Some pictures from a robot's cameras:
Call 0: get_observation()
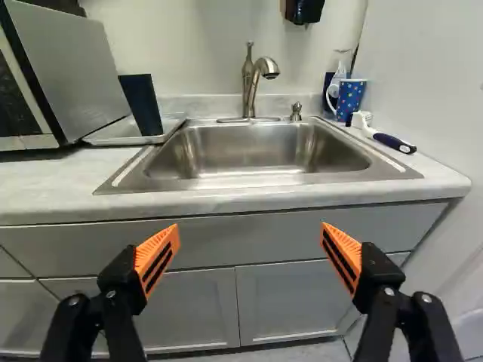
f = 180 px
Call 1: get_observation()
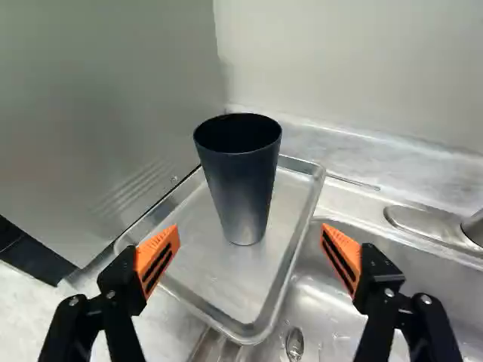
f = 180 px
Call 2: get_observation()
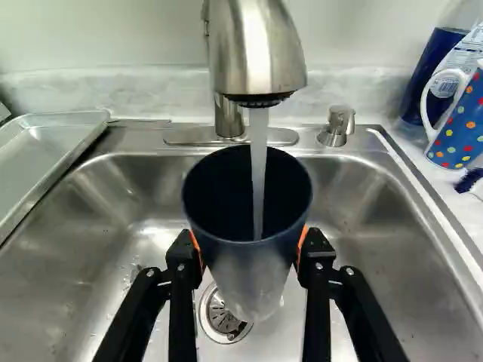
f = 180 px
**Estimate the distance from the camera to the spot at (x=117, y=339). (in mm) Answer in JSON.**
{"answer_mm": 82}

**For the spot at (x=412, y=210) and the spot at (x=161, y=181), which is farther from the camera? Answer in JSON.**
{"answer": "spot at (x=161, y=181)"}

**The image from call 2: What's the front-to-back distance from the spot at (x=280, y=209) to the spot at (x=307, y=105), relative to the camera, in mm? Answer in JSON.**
{"answer_mm": 220}

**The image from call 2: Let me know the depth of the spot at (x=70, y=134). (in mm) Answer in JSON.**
{"answer_mm": 352}

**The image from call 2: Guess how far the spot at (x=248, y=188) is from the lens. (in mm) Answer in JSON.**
{"answer_mm": 152}

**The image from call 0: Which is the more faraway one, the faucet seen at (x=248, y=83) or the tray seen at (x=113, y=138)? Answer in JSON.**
{"answer": "faucet"}

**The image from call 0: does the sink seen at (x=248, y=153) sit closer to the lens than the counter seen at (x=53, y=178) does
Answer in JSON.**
{"answer": false}

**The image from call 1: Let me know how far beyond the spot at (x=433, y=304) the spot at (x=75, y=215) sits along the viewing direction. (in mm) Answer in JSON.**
{"answer_mm": 95}

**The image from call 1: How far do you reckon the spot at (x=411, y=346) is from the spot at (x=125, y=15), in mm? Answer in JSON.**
{"answer_mm": 338}

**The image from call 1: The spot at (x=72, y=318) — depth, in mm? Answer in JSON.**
{"answer_mm": 90}

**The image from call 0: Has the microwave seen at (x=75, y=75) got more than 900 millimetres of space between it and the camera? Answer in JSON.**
{"answer": false}

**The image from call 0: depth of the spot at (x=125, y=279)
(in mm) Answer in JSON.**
{"answer_mm": 104}

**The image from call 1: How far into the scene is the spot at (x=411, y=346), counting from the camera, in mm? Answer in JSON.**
{"answer_mm": 95}

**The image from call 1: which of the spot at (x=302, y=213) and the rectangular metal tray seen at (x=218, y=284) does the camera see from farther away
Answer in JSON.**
{"answer": "spot at (x=302, y=213)"}

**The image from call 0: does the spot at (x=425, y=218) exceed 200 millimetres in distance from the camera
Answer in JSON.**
{"answer": true}

